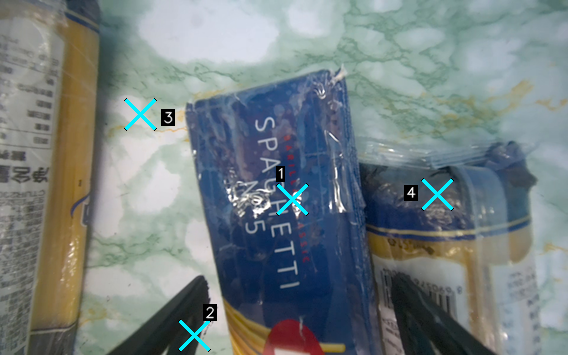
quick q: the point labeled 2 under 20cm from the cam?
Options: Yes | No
Yes
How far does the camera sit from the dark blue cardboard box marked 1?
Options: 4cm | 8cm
8cm
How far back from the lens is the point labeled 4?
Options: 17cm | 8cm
8cm
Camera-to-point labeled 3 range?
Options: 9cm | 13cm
13cm
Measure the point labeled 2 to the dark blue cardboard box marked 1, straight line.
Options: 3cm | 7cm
7cm
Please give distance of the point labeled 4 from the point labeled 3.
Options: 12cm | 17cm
17cm
